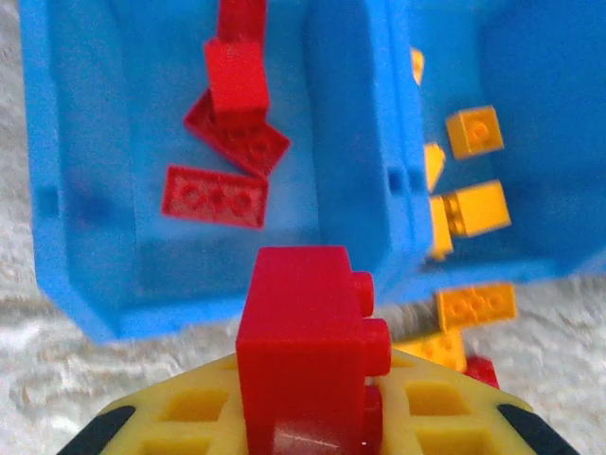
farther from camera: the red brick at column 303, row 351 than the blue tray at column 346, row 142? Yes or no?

no

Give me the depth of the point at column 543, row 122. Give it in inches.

10.3 inches

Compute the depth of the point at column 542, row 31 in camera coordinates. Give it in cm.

25.6 centimetres

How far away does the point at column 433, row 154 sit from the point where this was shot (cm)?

26.3 centimetres

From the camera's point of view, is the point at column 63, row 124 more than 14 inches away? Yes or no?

no

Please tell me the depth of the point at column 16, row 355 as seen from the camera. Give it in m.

0.227 metres

